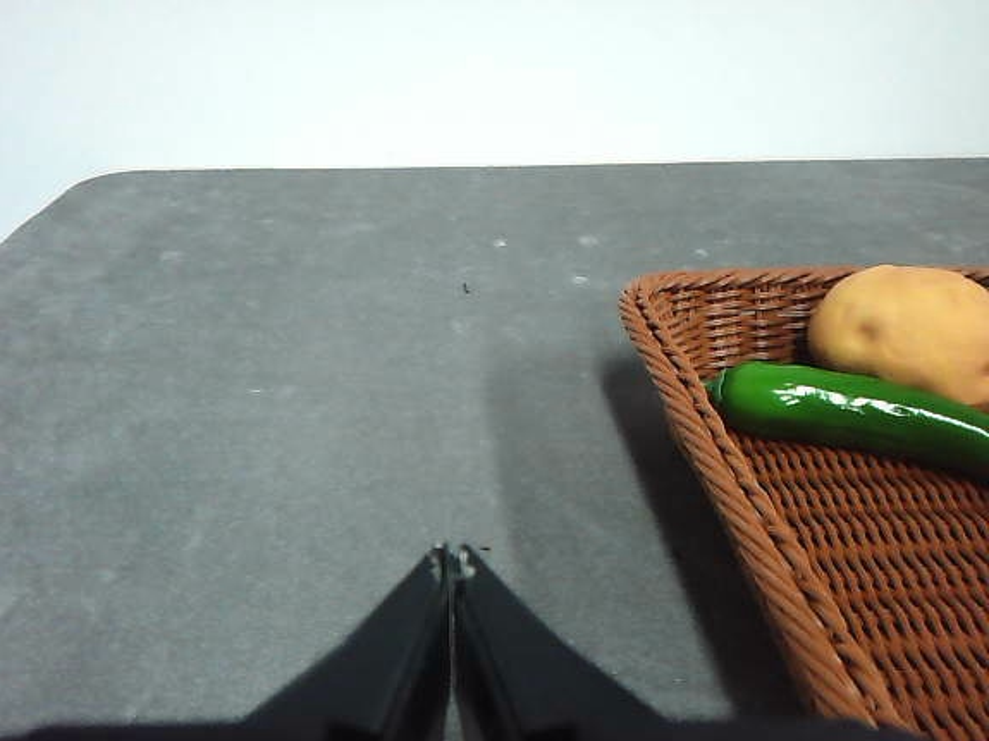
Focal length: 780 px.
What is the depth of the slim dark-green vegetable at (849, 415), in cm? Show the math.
Actual size ≈ 3.0 cm
Edges: (843, 447), (857, 376)
Size in pixels = √((857 − 843)² + (447 − 376)²) = 72 px
Depth = focal length × actual size ÷ size in pixels = 780 × 3.0 ÷ 72 = 32.5 cm
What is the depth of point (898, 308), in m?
0.324
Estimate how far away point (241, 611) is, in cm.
28.1
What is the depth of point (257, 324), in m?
0.472
